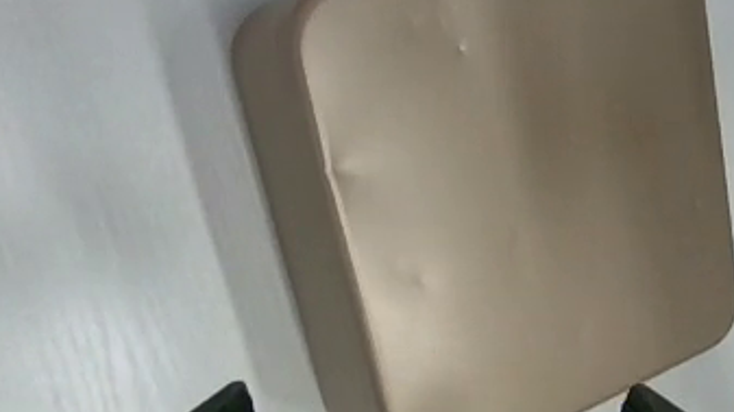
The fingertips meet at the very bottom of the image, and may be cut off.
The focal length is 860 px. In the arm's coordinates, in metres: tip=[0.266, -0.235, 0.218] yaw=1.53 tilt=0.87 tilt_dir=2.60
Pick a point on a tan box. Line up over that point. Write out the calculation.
Tan box: at (484, 131)
Going straight down, the gripper lands at: (171, 284)
Offset right in the picture ≈ 0.096 m
Offset up in the picture ≈ 0.057 m
Picture right, in the arm's axes = (cos(yaw), sin(yaw)) = (cos(1.53), sin(1.53)) = (0.041, 0.999)
Picture up, in the arm's axes = (-sin(yaw), cos(yaw)) = (-0.999, 0.041)
Move = offset right * picture right + offset up * picture up = 0.096 * (0.041, 0.999) + 0.057 * (-0.999, 0.041) = (-0.053, 0.098) m
Target = tip + move = (0.266, -0.235) + (-0.053, 0.098) = (0.213, -0.137) m
Length of the move = sqrt((-0.053)^2 + 0.098^2) = 0.111 m
Lined up already (within 0.02 m)? 0.111 >= 0.02, so no
